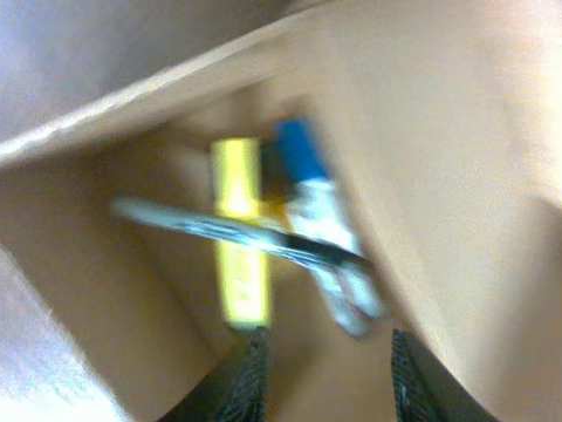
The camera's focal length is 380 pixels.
The distance from the camera to the yellow highlighter is 231 mm.
The real-world length of the blue cap comes to approximately 40 mm.
Between the yellow highlighter located at column 242, row 261 and the blue cap located at column 296, row 142, the distance is 84 mm.
From the image, the width of the blue cap is estimated at 22 mm.
